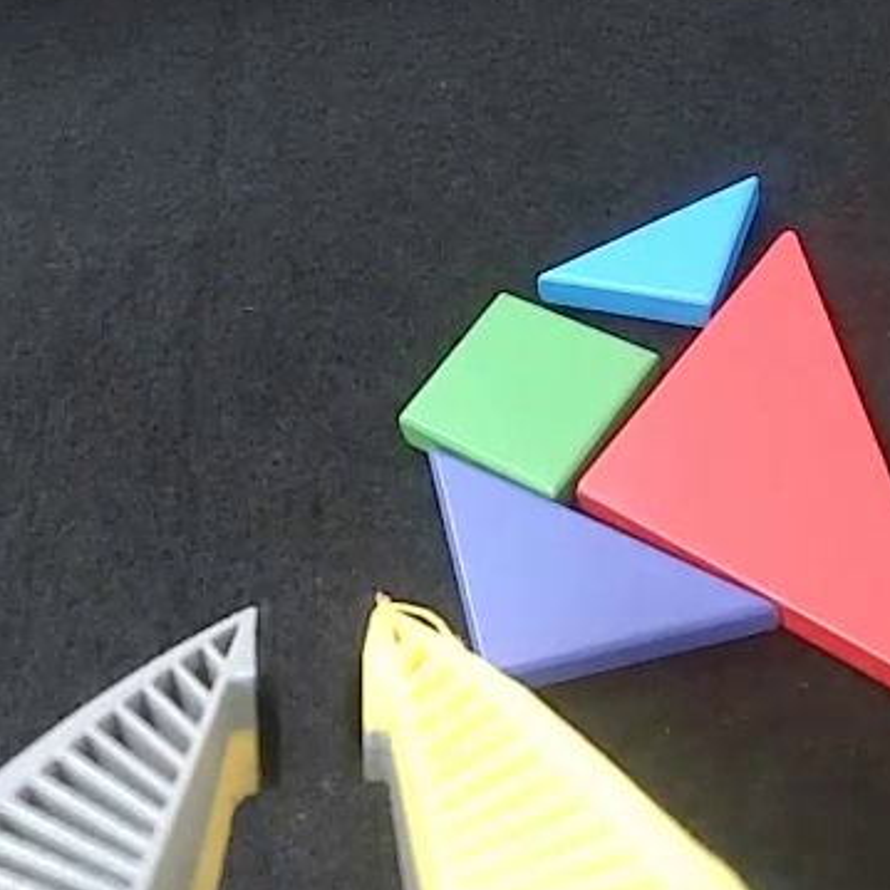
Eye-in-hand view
How much distance separates the camera from the blue triangle at pixel (655,264)?
=> 21.9 cm
Could you tell me whether the green square at pixel (531,385) would fit into a gap 2 cm wide?
=> nope
I need the actual distance from the red triangle at pixel (779,472) to the blue triangle at pixel (655,264), not the on-screen one.
=> 5.2 cm
